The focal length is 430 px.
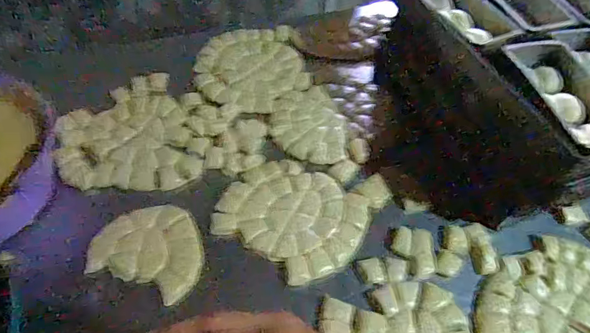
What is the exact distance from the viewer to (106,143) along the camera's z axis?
72.9 cm

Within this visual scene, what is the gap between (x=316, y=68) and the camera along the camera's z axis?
868 mm

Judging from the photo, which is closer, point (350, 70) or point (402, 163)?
point (402, 163)

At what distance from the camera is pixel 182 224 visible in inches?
25.89

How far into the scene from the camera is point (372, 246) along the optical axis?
0.646m

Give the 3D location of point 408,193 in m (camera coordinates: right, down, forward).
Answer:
(0.187, 0.044, 0.703)

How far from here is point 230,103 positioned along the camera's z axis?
31.45 inches

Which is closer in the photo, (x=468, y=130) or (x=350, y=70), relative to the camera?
(x=468, y=130)

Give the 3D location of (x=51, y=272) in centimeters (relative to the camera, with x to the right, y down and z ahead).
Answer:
(-32.4, 14.1, 56.8)

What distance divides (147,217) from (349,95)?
0.435 m

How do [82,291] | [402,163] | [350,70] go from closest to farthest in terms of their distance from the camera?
1. [82,291]
2. [402,163]
3. [350,70]

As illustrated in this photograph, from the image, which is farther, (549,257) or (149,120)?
(149,120)

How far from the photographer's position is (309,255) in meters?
0.633

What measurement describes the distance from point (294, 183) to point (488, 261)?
32.0cm

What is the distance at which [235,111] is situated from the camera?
2.590 ft

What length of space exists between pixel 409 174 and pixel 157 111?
0.464 meters

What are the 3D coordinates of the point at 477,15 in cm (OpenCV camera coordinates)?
(30.5, -25.1, 71.2)

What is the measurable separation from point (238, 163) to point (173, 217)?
138mm

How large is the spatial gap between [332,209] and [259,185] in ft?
0.412

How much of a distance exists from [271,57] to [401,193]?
387 millimetres

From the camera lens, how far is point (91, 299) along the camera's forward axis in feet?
1.845

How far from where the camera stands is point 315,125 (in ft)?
2.549

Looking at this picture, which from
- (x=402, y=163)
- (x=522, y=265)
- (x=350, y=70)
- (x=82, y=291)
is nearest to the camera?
(x=82, y=291)
